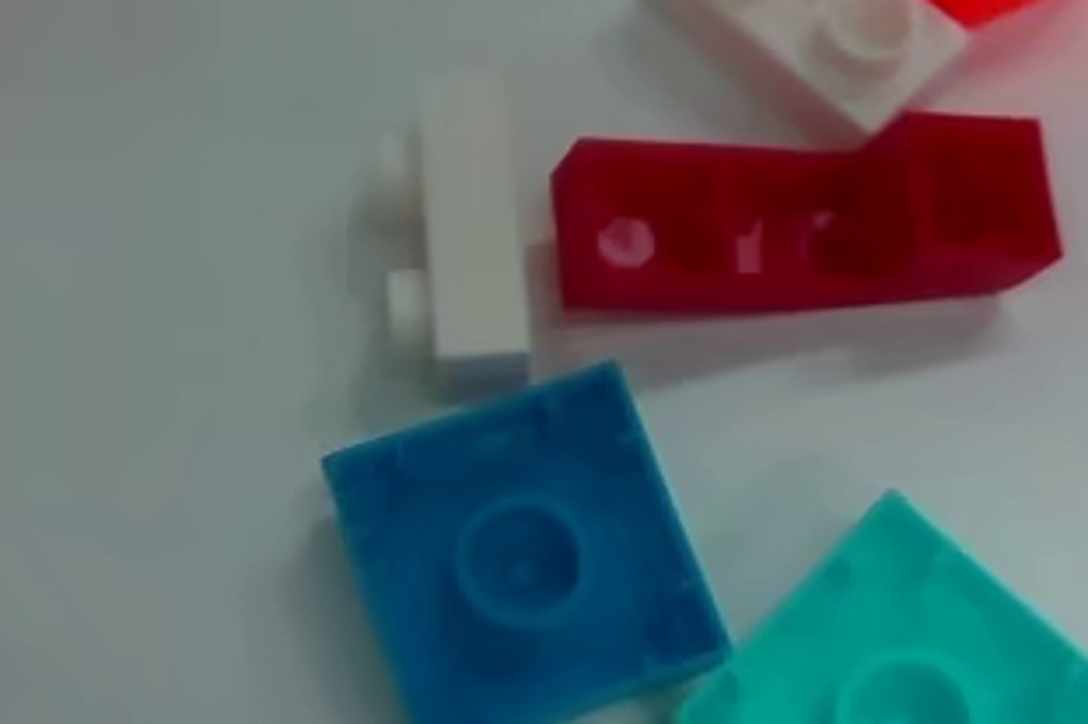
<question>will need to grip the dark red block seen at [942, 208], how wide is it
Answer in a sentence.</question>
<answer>Edge to edge, the dark red block seen at [942, 208] spans 17 millimetres.</answer>
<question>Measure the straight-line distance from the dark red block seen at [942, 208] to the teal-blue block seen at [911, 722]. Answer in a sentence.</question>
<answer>The segment joining the dark red block seen at [942, 208] and the teal-blue block seen at [911, 722] has a length of 53 millimetres.</answer>
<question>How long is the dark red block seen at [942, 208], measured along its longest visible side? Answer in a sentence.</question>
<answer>At full length, the dark red block seen at [942, 208] measures close to 49 millimetres.</answer>
